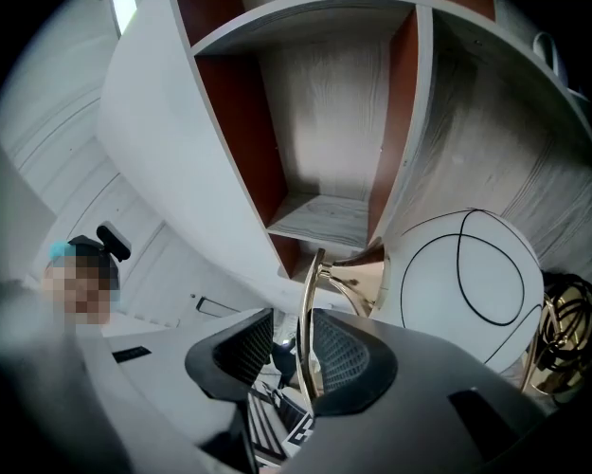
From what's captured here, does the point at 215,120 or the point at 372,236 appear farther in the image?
the point at 372,236

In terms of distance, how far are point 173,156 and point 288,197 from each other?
45.1 centimetres

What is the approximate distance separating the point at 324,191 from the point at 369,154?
12.4 centimetres

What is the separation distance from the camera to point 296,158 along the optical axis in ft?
0.885

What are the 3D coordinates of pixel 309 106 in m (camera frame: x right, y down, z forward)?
(0.021, -0.209, 0.182)

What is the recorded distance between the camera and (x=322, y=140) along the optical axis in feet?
0.732

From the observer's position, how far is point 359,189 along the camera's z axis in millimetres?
272

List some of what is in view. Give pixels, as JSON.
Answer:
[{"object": "globe", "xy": [472, 279]}]

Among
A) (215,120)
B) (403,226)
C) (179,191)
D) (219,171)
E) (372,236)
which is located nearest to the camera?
(215,120)

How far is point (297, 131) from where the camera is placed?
223 millimetres

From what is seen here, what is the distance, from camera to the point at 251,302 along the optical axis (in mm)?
2849

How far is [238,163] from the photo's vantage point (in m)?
0.182

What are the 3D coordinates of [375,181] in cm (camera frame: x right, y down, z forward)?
(14.4, -10.0, 23.0)

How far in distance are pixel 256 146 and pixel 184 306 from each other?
2.108 meters

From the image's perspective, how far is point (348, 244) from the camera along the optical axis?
237mm

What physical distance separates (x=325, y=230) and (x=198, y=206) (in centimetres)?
63.5

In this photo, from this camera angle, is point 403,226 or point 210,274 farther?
point 210,274

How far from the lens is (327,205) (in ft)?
0.980
